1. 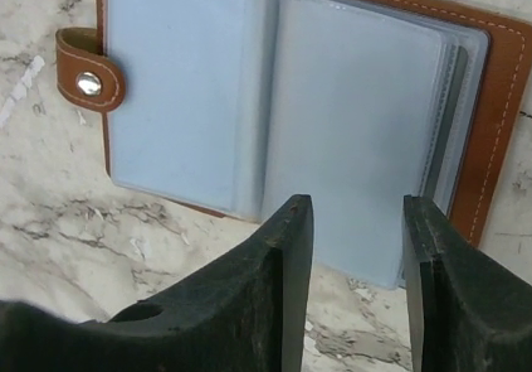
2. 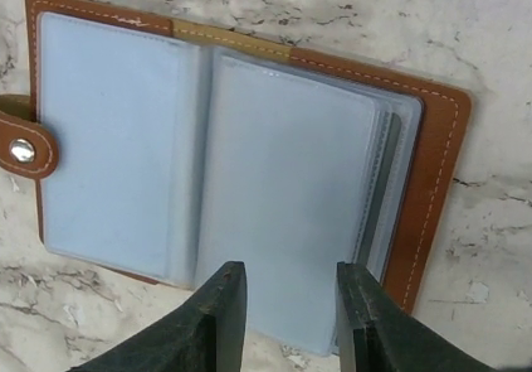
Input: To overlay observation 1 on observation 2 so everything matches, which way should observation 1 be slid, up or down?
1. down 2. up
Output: 1.
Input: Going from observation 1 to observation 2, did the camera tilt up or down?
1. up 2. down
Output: 1.
